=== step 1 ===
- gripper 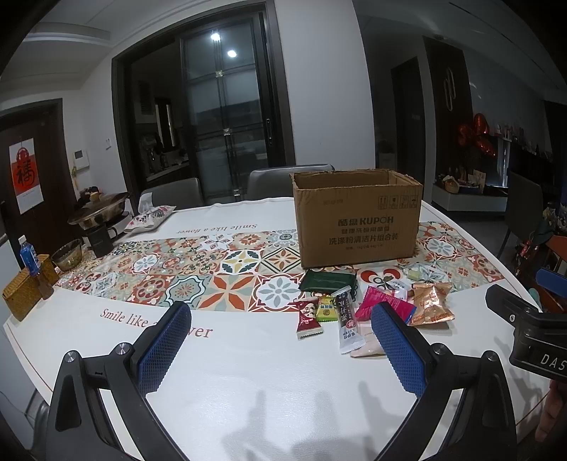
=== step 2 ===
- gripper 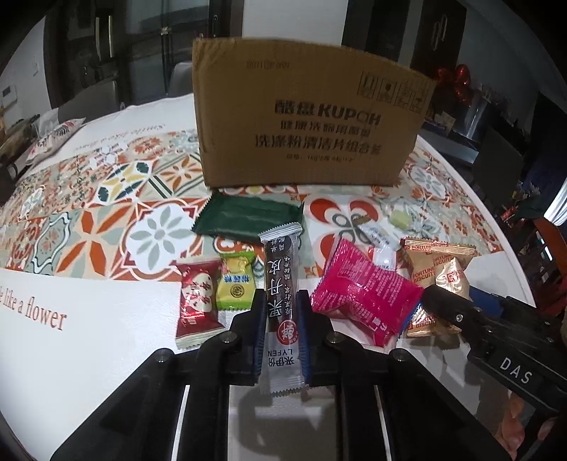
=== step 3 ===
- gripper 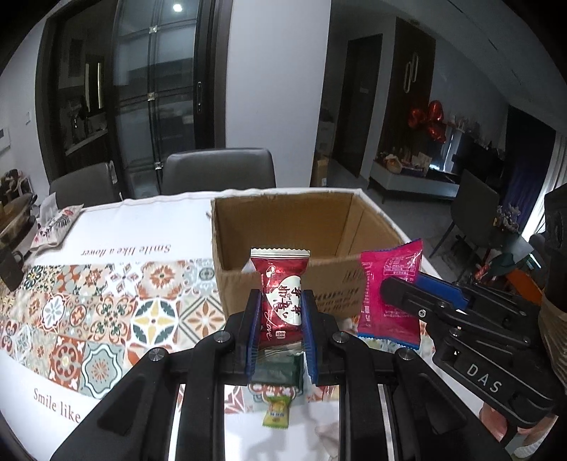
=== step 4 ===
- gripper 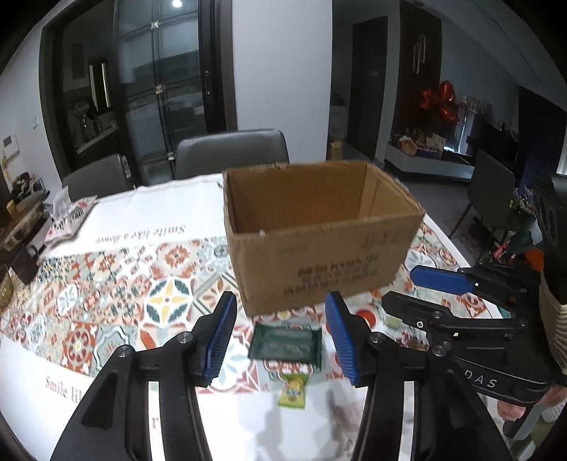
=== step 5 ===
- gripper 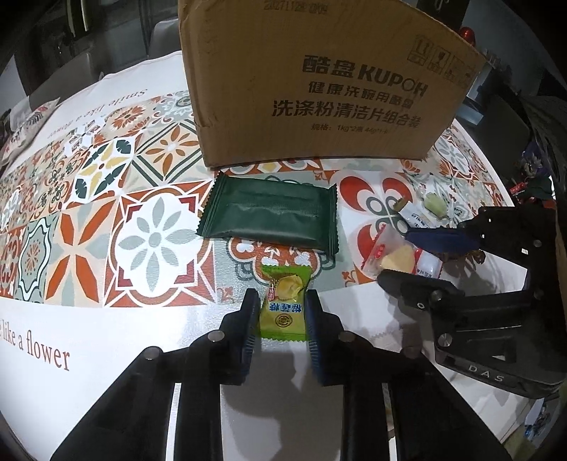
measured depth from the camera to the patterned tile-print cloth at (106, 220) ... 141 mm
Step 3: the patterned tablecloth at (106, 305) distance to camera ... 294 mm
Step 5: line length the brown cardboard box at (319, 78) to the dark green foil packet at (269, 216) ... 97 mm
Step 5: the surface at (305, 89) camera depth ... 112 mm
